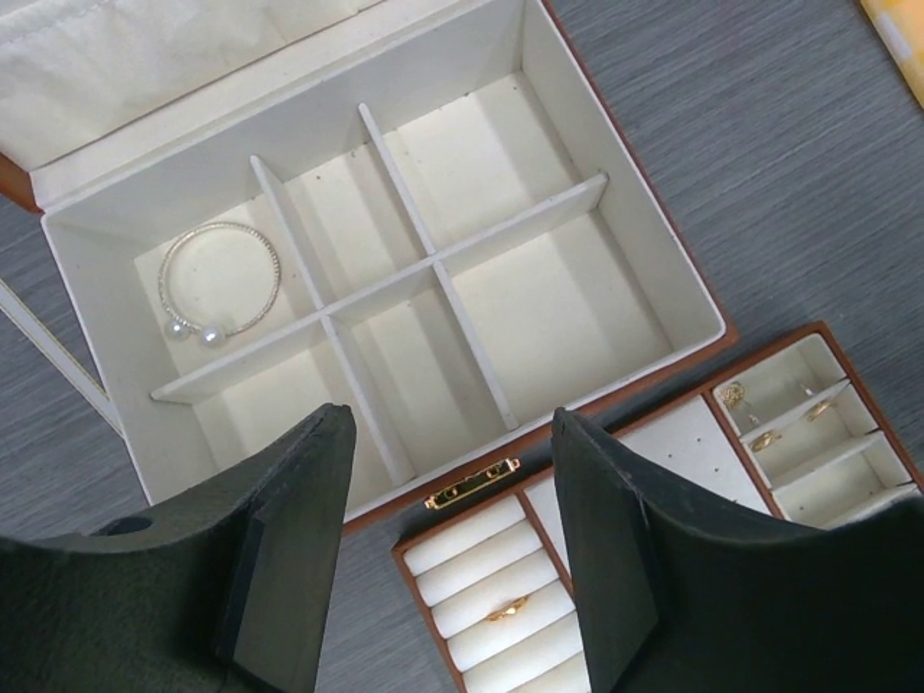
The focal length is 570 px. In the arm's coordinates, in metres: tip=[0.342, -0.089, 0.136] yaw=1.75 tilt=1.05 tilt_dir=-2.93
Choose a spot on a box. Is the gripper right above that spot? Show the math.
Box: at (488, 270)
Spot straight below the gripper: (470, 430)
Error right in the image ≈ 0.009 m
Error up in the image ≈ 0.076 m
Image right, in the arm's axes = (cos(yaw), sin(yaw)) = (cos(1.75), sin(1.75)) = (-0.178, 0.984)
Image up, in the arm's axes = (-sin(yaw), cos(yaw)) = (-0.984, -0.178)
Move = error right * image right + error up * image up = 0.009 * (-0.178, 0.984) + 0.076 * (-0.984, -0.178) = (-0.076, -0.005) m
New position = tip + move = (0.342, -0.089) + (-0.076, -0.005) = (0.266, -0.094) m
Distance to move = sqrt((-0.076)^2 + (-0.005)^2) = 0.076 m
Lined up (within 0.02 m)? 0.076 >= 0.02, so no
